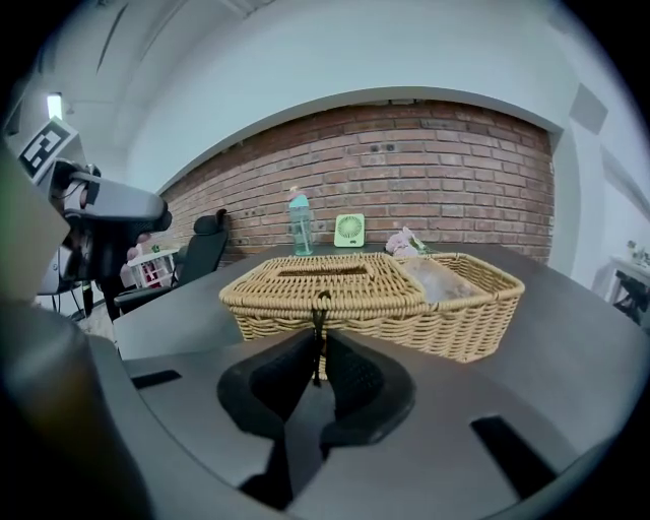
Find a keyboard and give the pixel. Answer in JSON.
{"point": null}

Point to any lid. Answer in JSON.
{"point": [319, 271]}

